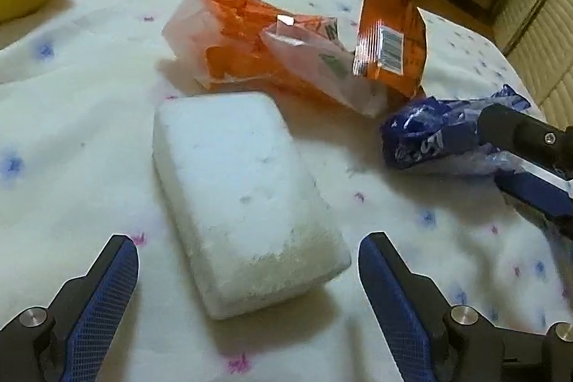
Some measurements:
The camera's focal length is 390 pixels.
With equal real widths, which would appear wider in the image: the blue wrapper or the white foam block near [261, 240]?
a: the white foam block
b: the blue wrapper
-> a
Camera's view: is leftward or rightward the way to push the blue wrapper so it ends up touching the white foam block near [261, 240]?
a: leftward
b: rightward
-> a
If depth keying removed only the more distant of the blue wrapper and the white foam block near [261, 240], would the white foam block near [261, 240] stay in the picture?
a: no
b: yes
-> b
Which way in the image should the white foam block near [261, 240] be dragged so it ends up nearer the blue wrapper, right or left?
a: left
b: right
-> b
